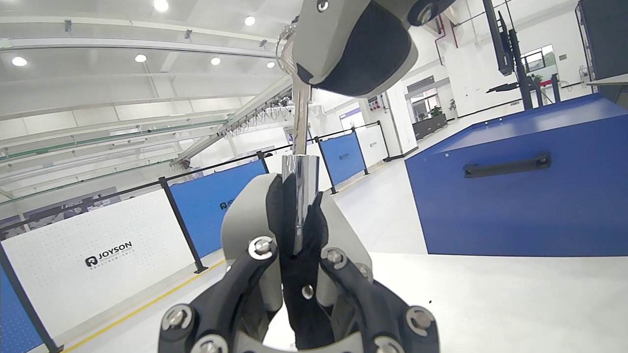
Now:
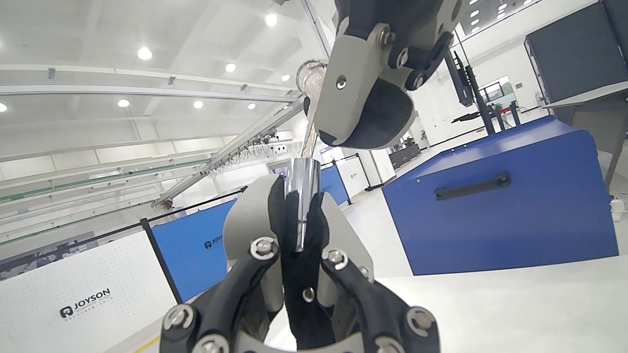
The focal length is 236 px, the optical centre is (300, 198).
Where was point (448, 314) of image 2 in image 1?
[461, 297]
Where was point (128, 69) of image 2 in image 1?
[145, 21]
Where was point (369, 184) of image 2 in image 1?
[389, 154]
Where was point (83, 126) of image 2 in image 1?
[101, 82]
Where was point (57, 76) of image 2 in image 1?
[73, 29]
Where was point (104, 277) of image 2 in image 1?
[126, 230]
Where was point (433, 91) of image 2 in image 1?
[469, 55]
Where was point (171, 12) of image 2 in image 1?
out of view
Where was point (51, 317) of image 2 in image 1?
[77, 265]
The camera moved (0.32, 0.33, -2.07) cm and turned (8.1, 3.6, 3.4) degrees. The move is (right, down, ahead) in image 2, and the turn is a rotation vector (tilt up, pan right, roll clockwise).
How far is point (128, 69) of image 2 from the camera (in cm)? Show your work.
In image 1: (145, 21)
Lens distortion: too large to triangulate
Depth ≈ 372.0 cm
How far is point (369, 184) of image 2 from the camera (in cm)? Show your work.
In image 1: (389, 154)
Lens distortion: small
With the camera's turn undone = (389, 154) rotated by (-8.1, -3.6, -3.4) degrees = (369, 184)
Disparity in x = 369 - 369 = 0 px, too small to triangulate
Depth ≈ 678.4 cm
